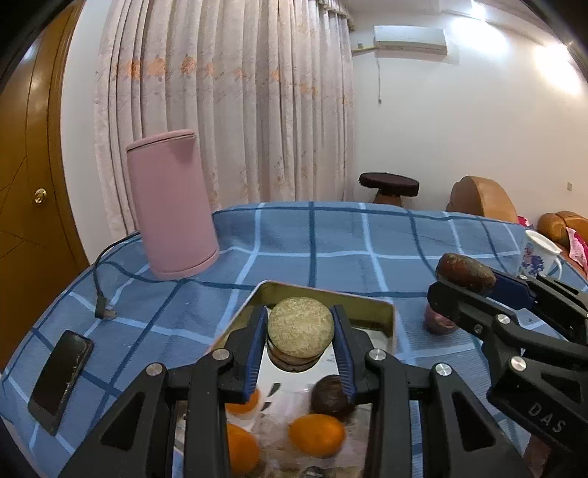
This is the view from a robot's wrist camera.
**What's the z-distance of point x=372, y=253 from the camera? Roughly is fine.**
381 mm.

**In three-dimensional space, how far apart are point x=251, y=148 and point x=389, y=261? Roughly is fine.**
1145 mm.

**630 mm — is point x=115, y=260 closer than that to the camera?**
Yes.

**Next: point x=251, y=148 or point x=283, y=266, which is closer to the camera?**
Point x=283, y=266.

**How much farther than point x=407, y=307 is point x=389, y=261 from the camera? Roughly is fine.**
96 mm.

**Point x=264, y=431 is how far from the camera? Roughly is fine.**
141 mm.

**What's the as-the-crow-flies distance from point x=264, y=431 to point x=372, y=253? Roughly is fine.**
322 mm.

